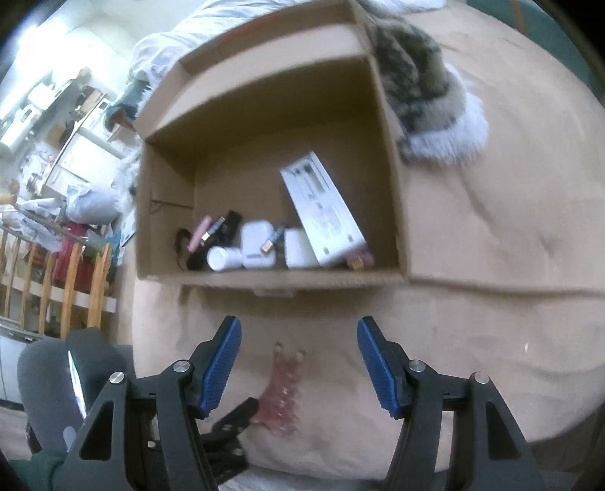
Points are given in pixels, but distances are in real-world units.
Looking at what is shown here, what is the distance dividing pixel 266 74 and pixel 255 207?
0.532 feet

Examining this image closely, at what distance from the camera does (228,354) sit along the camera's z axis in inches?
3.65

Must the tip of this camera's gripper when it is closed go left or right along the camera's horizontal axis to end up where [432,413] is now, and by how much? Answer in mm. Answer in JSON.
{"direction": "right", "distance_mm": 38}

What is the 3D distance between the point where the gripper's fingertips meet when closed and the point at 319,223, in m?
0.106

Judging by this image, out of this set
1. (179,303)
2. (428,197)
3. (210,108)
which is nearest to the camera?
(210,108)

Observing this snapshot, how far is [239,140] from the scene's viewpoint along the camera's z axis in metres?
0.278

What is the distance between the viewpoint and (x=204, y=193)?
0.312m

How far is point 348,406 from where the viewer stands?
0.191 m

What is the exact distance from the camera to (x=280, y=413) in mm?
210

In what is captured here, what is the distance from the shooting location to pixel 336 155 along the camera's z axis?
242 mm

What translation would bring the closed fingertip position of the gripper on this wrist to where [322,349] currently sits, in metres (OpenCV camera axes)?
(0.020, 0.051, 0.089)

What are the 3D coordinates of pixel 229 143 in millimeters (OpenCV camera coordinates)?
(-98, -163, 281)

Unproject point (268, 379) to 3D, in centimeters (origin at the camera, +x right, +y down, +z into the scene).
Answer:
(-3.5, 12.7, 22.6)

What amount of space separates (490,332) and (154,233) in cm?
39.4

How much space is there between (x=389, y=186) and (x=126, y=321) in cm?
152.3

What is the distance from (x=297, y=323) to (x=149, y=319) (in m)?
0.266

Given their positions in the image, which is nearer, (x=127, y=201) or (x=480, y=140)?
(x=480, y=140)

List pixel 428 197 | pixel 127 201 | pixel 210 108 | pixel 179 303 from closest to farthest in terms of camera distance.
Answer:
1. pixel 210 108
2. pixel 428 197
3. pixel 179 303
4. pixel 127 201

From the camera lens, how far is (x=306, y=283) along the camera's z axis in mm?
162

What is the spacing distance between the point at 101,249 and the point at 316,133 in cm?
164.3

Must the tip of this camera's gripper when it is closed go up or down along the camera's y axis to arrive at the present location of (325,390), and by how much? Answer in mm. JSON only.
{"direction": "down", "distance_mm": 91}

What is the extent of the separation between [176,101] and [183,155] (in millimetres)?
86

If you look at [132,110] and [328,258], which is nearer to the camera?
[328,258]

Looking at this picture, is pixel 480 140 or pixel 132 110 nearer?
pixel 480 140

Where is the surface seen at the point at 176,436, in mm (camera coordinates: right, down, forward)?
(-33, 46, 42)

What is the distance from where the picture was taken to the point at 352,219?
19.5 cm

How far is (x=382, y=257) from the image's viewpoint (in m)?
0.225
